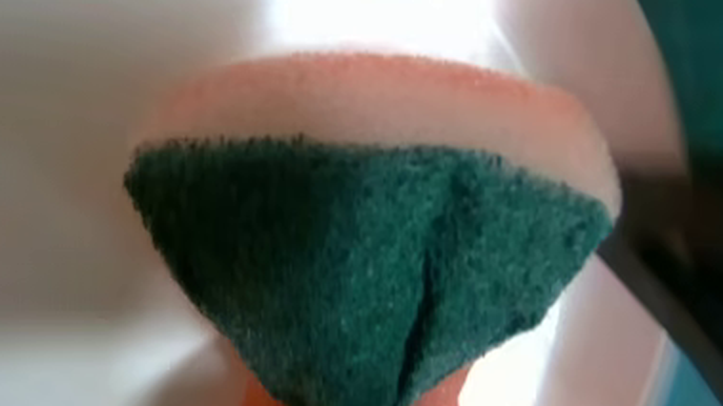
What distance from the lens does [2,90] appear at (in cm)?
9.2

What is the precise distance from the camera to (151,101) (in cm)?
9.8

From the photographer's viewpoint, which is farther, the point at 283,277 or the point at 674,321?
the point at 674,321

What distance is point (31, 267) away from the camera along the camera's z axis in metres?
0.101

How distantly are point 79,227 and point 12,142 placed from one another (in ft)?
0.054

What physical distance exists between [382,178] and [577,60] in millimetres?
65

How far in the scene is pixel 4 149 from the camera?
9.4 cm

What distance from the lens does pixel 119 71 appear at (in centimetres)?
9.6

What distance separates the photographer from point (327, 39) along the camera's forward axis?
0.341ft

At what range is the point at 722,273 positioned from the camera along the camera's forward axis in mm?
105

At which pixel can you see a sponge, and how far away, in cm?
(372,244), 7.5 cm

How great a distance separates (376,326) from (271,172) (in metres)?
0.023

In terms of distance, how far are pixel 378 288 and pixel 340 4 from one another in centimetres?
5.1

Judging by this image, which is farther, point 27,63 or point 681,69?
point 681,69

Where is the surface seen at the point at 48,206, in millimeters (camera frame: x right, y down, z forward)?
(-50, 1, 98)

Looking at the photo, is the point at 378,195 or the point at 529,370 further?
the point at 529,370

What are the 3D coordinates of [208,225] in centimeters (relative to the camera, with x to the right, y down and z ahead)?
(-1.9, 0.3, 7.6)

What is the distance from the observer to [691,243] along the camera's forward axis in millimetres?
106
